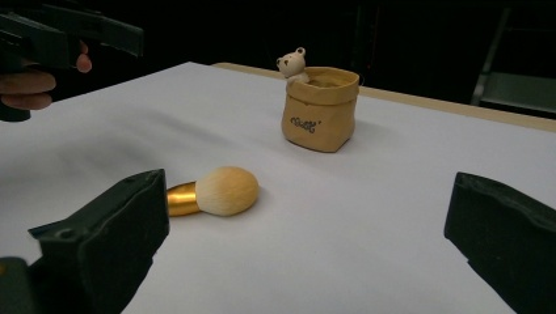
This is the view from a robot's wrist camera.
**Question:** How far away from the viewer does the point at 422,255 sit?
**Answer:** 7.8 inches

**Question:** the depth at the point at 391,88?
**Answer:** 65.5 inches

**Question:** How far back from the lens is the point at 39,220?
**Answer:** 10.1 inches

